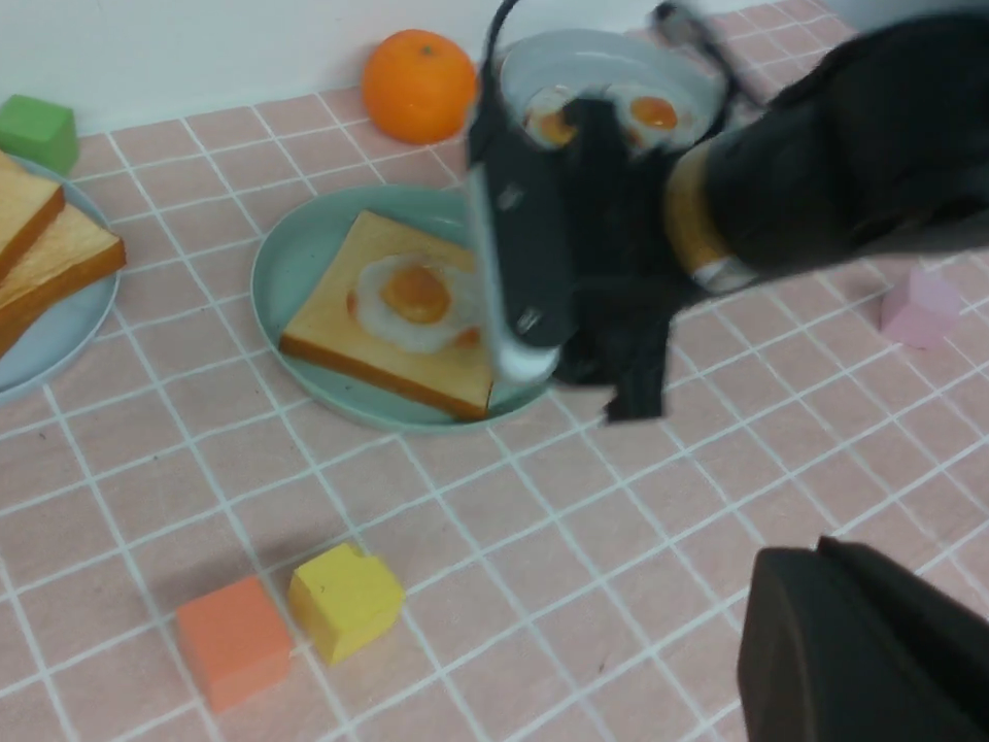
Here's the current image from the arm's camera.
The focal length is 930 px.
If you removed whichever of the pink block near (x=921, y=302) or the orange block near (x=234, y=640) is further left in the image, which would remain? -> The pink block
Suppose the orange block near (x=234, y=640) and the pink block near (x=921, y=302) swapped spots. In the image, which side of the pink block near (x=921, y=302) would the orange block near (x=234, y=640) then be on: left or right? -> Right
